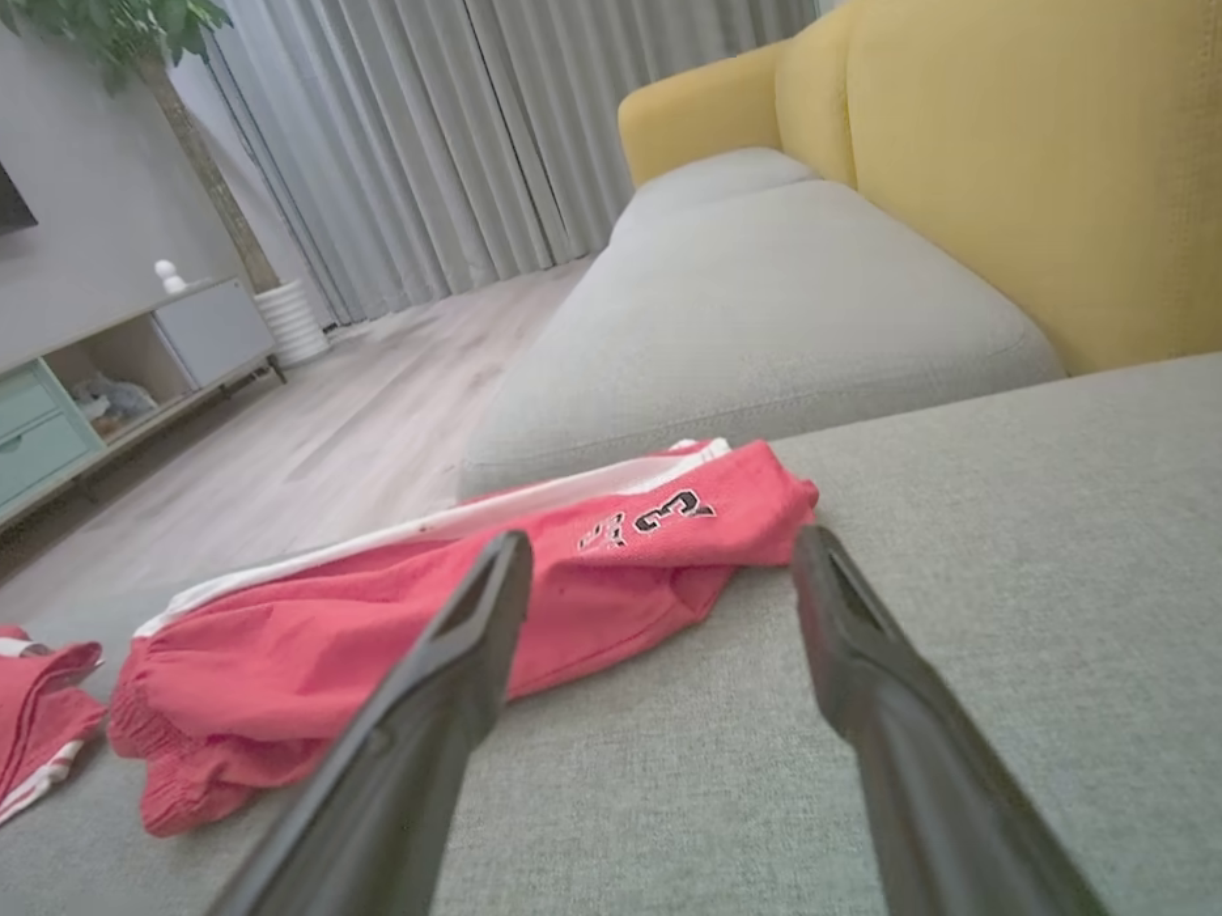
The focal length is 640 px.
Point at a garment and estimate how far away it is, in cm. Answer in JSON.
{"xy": [266, 652], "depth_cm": 25.6}
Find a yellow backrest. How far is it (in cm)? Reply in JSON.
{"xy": [1184, 145], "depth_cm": 41.5}
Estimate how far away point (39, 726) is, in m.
0.29
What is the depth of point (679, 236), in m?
1.14
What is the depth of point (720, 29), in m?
2.98
